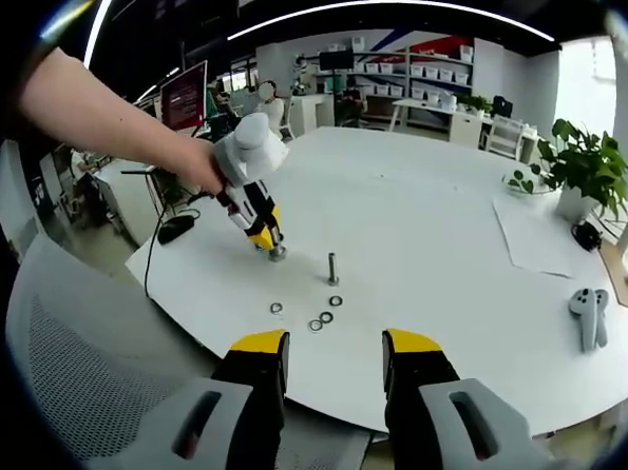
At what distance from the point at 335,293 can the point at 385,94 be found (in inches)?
248.54

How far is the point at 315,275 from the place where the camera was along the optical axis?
344mm

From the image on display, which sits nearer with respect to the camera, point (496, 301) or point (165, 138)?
point (165, 138)

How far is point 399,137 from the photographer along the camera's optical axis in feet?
2.987

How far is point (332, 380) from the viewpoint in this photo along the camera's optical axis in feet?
0.703

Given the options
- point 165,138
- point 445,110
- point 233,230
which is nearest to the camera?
point 165,138

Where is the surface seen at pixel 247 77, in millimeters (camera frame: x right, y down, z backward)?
(-1835, -4207, -4622)

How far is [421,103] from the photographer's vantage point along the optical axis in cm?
280.8

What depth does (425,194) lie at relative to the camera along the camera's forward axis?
0.502 meters

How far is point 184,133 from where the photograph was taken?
656 mm

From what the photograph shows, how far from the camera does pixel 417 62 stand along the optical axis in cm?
393.6

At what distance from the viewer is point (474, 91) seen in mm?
3393

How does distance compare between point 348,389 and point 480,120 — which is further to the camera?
point 480,120

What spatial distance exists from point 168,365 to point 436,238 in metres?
0.505

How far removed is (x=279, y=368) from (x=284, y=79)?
6.327 metres

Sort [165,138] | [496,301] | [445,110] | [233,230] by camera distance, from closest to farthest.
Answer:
[165,138]
[496,301]
[233,230]
[445,110]

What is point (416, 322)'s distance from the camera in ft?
0.840

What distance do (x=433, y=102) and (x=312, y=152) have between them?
3463mm

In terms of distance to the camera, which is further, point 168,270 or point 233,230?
point 233,230

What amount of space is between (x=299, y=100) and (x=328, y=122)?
2.548 ft

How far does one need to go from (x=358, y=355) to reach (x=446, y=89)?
20.546 ft

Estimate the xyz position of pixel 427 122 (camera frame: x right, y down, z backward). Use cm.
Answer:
(259.2, -258.6, -410.7)

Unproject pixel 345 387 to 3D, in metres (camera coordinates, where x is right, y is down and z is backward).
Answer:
(0.034, 0.174, -0.206)
